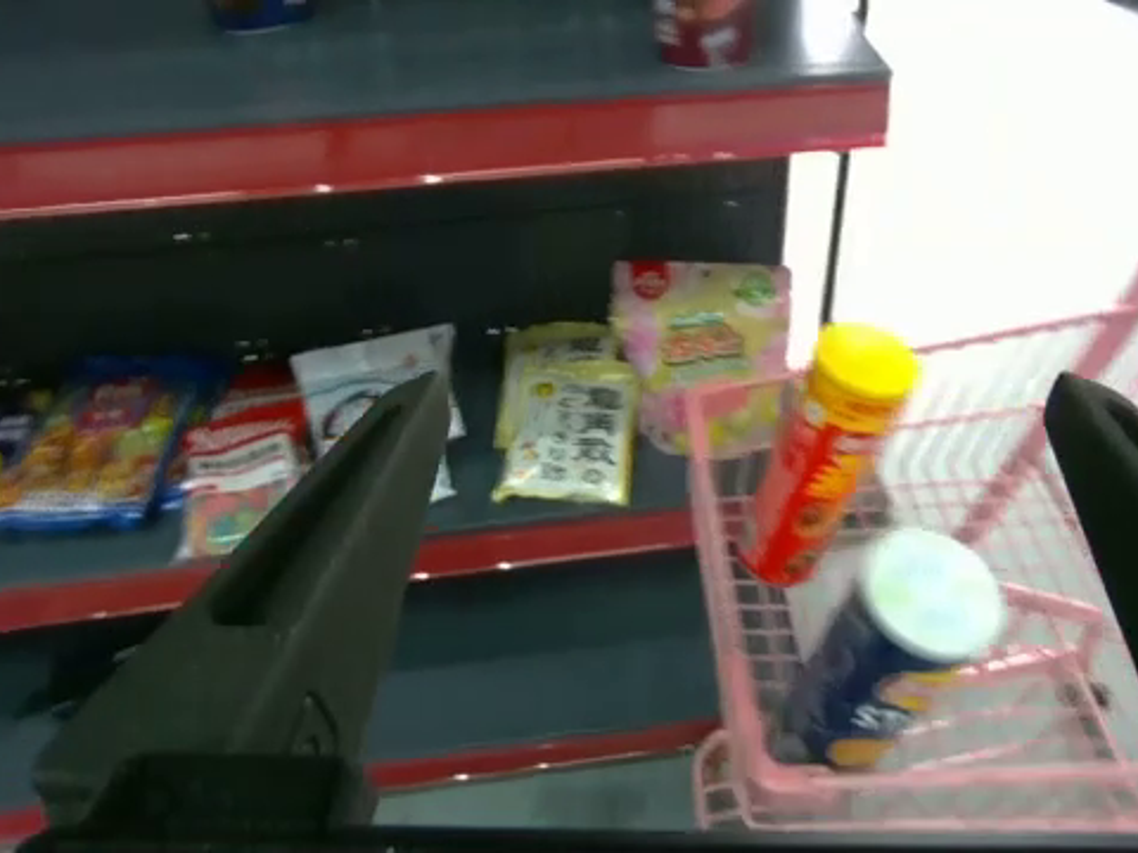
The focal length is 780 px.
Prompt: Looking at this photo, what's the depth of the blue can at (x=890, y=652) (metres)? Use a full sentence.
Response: In camera coordinates, the blue can at (x=890, y=652) has a depth of 0.333 metres.

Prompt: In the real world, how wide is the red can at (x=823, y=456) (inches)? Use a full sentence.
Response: The red can at (x=823, y=456) measures 2.2 inches across.

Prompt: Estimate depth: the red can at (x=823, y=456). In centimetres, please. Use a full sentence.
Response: The red can at (x=823, y=456) lies at roughly 48.7 centimetres from the camera.

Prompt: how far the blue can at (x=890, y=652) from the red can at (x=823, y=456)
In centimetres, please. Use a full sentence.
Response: Measured in 3D, the distance from the blue can at (x=890, y=652) to the red can at (x=823, y=456) is 17.4 centimetres.

